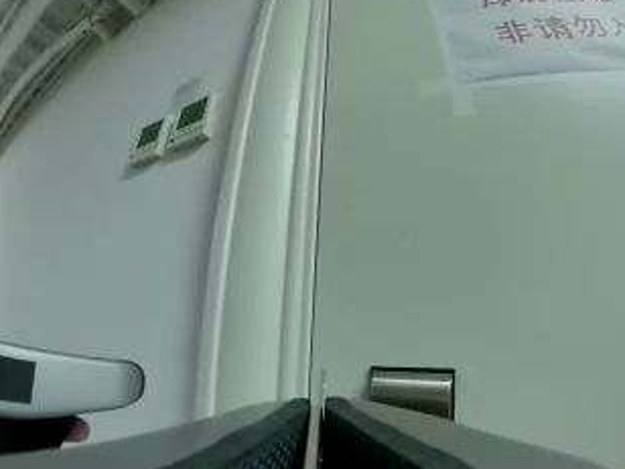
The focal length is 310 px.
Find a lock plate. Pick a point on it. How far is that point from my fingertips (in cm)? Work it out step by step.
Where the fingertips would meet: pixel (304, 401), depth ≈ 10.7 cm
Lock plate: pixel (410, 390), depth ≈ 22.6 cm
Ahead = object depth - fingertip depth = 22.6 - 10.7 = 11.9 cm
Right of the fingertips ≈ 7.6 cm
Down from the fingertips ≈ 5.2 cm
Distance = sqrt(ahead^2 + right^2 + down^2) = sqrt(11.9^2 + 7.6^2 + 5.2^2) = 15.0 cm
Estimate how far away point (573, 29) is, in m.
0.242
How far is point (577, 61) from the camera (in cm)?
23.4
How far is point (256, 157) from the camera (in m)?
0.340
